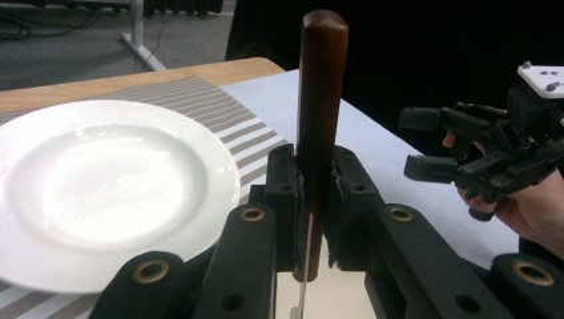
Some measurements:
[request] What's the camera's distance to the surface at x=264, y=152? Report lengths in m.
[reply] 0.391 m
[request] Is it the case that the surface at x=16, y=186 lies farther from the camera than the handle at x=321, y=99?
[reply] yes
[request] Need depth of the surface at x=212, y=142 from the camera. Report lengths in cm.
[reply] 32.1 cm
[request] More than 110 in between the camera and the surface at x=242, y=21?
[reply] no
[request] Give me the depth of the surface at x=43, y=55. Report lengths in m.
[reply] 1.375 m
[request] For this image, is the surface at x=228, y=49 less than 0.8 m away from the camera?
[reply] no
